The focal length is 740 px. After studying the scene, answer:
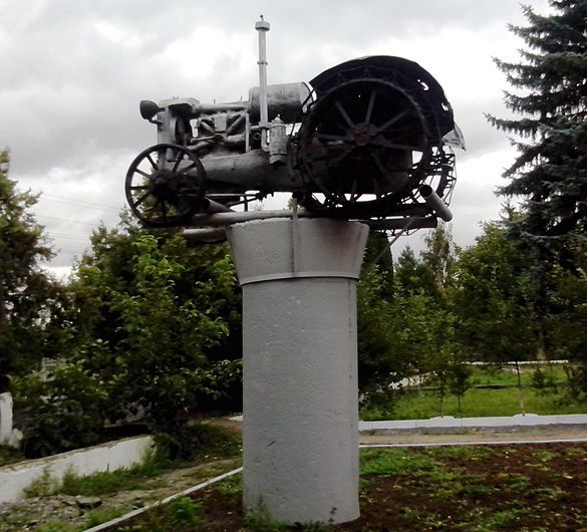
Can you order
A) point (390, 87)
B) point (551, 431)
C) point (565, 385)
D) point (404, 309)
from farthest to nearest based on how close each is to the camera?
point (404, 309)
point (565, 385)
point (551, 431)
point (390, 87)

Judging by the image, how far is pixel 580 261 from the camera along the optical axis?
13117mm

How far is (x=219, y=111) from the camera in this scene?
23.4ft

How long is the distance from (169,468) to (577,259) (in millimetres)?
8034

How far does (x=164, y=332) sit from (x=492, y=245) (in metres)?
14.5

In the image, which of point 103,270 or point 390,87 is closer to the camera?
point 390,87

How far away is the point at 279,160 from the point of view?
21.2 ft

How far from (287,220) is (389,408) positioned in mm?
9203

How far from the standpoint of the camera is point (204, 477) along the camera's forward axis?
9.09 m

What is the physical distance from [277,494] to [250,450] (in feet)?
1.45

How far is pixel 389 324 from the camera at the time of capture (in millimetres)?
15262

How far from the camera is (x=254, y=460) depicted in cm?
628

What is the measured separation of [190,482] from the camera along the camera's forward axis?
8.86 metres

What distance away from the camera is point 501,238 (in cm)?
2164

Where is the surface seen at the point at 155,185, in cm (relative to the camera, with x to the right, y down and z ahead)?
(-125, -73, 664)

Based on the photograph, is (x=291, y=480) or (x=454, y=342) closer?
(x=291, y=480)

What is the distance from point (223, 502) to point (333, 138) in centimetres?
357

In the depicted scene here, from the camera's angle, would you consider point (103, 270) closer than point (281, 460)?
No

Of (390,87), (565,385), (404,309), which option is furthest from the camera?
(404,309)

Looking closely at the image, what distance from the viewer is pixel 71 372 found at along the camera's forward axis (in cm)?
976

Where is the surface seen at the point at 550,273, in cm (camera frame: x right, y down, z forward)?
(546, 16, 1576)

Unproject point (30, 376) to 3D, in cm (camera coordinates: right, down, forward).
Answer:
(-348, 147, 970)

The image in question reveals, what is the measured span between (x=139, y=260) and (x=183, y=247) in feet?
7.24
